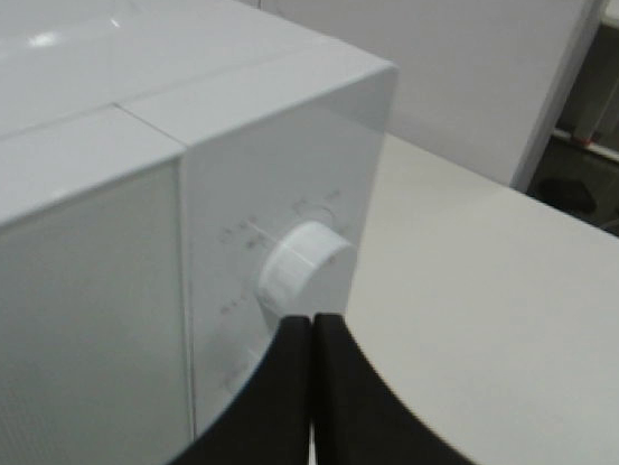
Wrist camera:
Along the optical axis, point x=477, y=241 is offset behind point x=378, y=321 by 93 mm.
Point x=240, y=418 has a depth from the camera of 79 mm.
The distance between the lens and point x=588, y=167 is 2384 mm.
